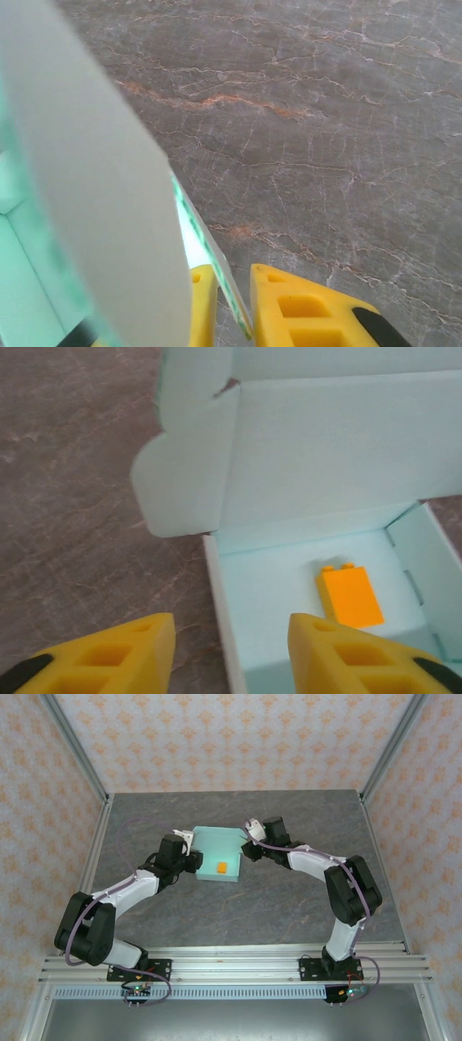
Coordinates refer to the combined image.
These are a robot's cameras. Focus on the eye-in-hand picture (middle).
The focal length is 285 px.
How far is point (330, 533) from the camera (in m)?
0.210
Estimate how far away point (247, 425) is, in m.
0.090
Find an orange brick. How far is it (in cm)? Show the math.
Position in the image: (349, 595)
Endpoints: (323, 606), (373, 588)
Apparent size = √((373 - 323)² + (606 - 588)²) = 53 px
Real size ≈ 3.6 cm
Distance = focal length · real size / apparent size = 285 · 3.6 / 53 = 19.4 cm
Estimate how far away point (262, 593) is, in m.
0.198
